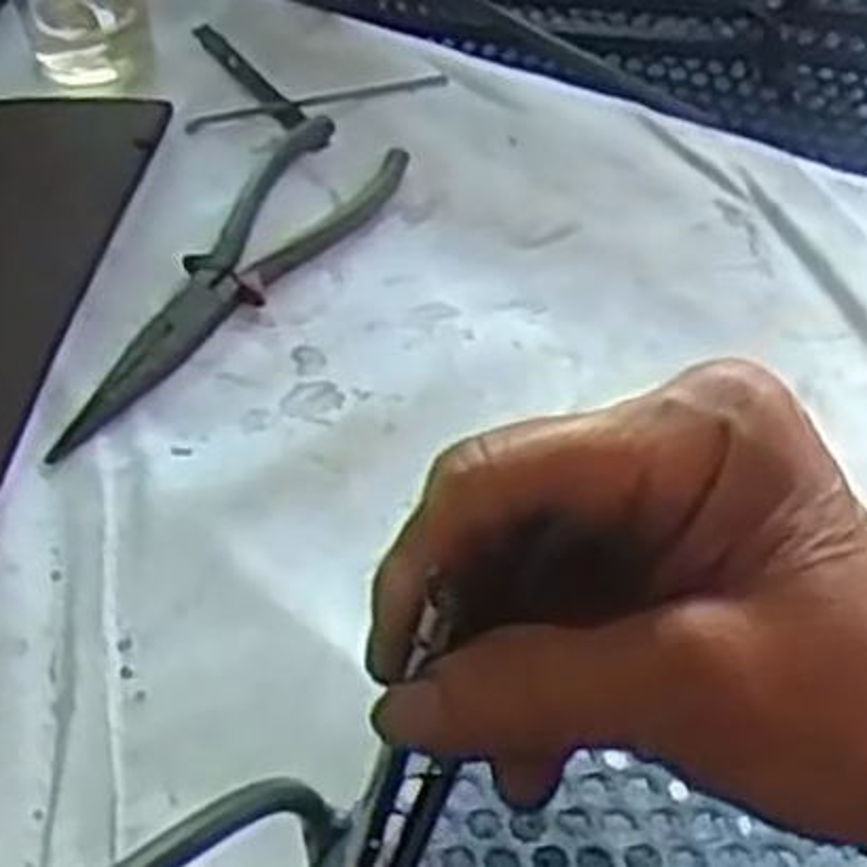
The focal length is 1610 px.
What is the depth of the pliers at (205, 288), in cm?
61.1
